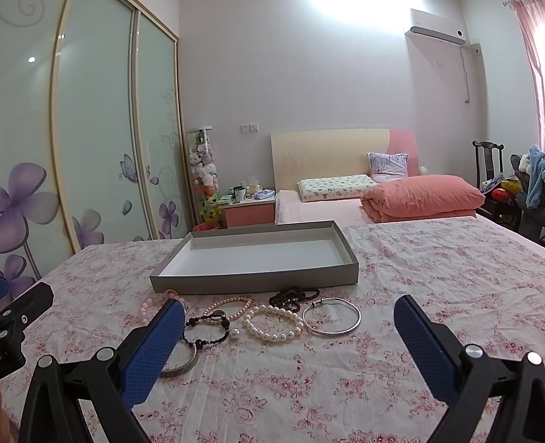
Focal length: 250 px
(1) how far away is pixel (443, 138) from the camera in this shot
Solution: About 2.3 metres.
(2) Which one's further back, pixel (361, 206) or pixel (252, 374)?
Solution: Pixel (361, 206).
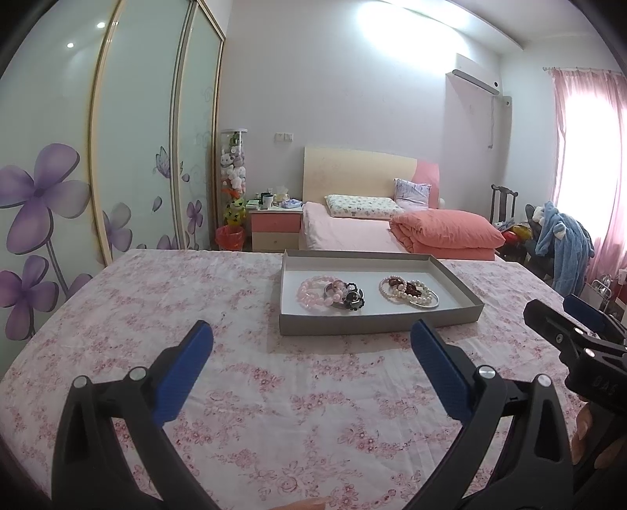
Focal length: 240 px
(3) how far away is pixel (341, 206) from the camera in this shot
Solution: About 2.0 metres.
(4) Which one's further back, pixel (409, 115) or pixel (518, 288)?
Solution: Pixel (409, 115).
